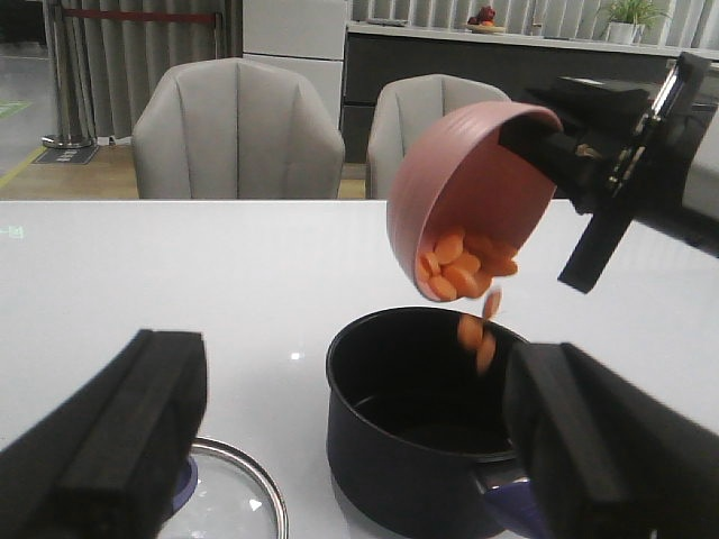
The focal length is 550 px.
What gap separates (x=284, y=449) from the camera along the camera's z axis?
0.429 metres

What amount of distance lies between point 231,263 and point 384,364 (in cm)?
31.2

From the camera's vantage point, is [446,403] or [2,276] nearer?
[446,403]

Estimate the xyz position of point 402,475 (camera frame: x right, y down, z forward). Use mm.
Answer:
(26, 142, 341)

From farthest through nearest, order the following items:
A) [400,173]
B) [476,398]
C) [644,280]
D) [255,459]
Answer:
[644,280] → [476,398] → [255,459] → [400,173]

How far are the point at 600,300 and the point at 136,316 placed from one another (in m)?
0.554

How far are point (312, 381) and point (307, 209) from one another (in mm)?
445

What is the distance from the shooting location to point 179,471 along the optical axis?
0.087 metres

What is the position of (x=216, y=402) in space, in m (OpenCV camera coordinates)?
(-0.123, 0.135, 0.471)

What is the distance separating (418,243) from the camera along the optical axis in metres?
0.313

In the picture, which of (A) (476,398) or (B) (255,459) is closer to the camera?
(B) (255,459)

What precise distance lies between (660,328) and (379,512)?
449 mm

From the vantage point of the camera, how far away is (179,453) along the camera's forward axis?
86 mm

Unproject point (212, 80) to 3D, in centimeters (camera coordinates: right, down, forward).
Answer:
(-34.7, -38.7, 130.3)

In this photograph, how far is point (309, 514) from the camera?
37.9 cm

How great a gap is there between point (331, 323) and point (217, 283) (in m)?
0.158

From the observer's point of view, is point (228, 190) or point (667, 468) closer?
point (667, 468)

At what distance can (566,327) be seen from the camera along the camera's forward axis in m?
0.636

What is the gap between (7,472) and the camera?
6.6cm

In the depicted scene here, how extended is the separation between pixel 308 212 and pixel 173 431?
815 millimetres

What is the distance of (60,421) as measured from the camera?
0.246 ft

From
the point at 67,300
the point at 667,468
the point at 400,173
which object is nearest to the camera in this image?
the point at 667,468

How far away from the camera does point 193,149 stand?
1297mm
